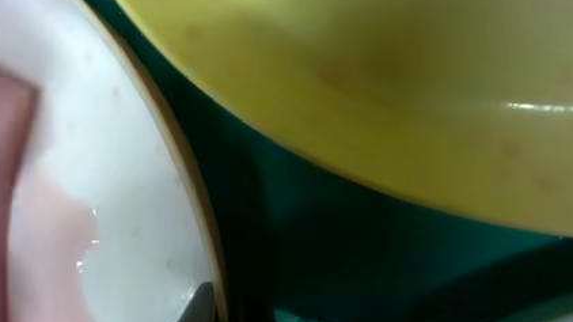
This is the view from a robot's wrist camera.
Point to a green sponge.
I don't see the green sponge anywhere in the frame.
